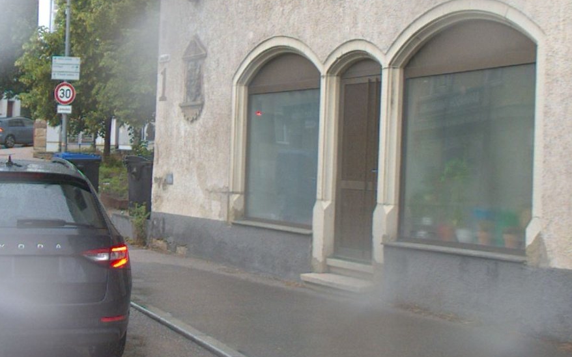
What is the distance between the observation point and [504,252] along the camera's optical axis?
31.9 ft

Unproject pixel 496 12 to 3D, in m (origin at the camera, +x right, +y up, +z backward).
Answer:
(1.92, 1.46, -9.87)

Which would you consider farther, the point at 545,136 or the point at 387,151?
the point at 387,151

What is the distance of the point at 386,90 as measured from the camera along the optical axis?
11.3 meters

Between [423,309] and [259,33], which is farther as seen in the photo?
[259,33]

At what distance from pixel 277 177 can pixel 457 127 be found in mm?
3936

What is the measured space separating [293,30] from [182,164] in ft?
12.2

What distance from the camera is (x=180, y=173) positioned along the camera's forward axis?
16031mm

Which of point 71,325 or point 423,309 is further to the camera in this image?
point 423,309

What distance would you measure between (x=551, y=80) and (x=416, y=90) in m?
2.32

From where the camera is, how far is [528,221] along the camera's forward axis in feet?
32.4

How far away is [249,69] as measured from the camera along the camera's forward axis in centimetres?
1422

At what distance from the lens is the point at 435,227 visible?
10955mm

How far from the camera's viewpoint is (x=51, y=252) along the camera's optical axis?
258 inches

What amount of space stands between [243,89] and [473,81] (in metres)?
4.44

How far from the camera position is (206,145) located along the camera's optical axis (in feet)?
50.0

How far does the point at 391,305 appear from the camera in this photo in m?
10.8

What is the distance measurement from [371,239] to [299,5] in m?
2.99

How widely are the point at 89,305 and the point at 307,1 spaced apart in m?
6.98

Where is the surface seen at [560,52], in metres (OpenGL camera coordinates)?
(2.29, 1.02, -9.11)

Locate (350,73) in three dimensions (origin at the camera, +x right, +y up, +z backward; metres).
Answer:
(0.74, 1.14, -12.17)

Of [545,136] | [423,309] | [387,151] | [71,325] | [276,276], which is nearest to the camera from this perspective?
[71,325]

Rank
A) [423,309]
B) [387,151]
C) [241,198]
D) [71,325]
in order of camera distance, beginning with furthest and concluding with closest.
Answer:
[241,198] > [387,151] > [423,309] > [71,325]
